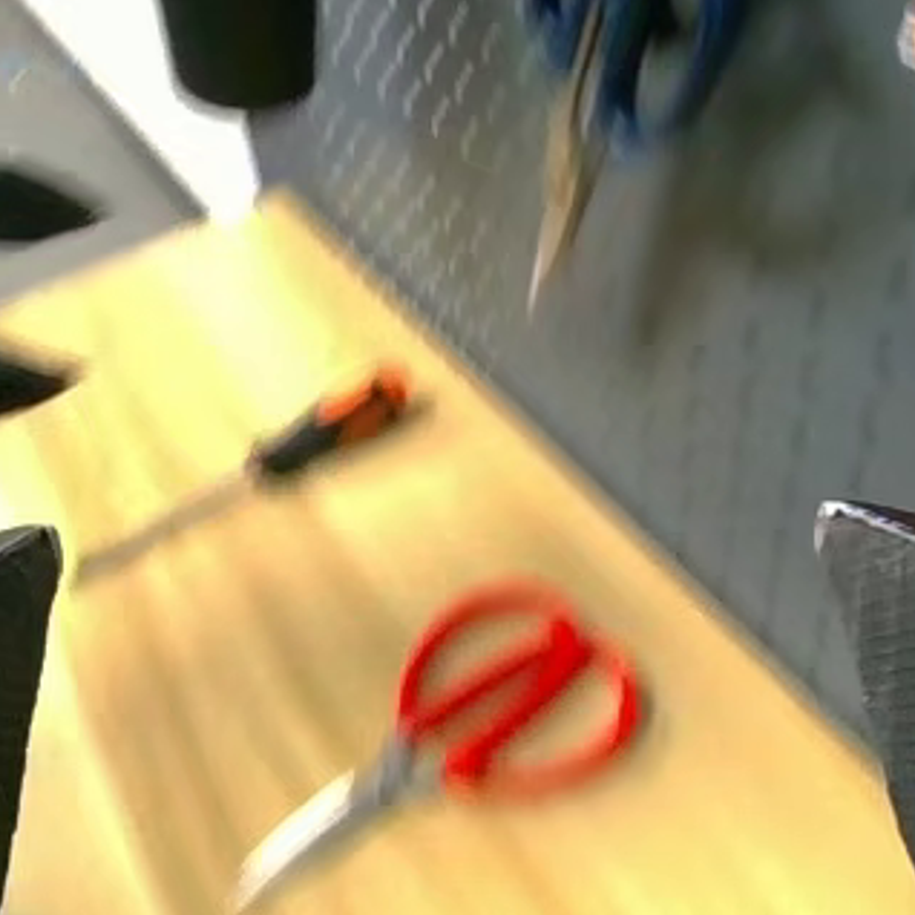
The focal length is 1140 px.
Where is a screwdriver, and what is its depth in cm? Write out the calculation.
Location: (363, 412)
Opposite edges: (81, 559), (407, 388)
Size in the image = sqrt((407 - 81)^2 + (559 - 388)^2) = 368 px
True size ≈ 17.0 cm
Depth = focal length * true size / size in the image = 1140 * 17.0 / 368 = 52.7 cm
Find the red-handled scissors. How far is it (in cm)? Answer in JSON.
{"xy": [479, 712], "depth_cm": 41.7}
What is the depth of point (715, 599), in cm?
43.0
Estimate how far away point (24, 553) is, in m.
0.10
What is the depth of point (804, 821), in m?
0.36
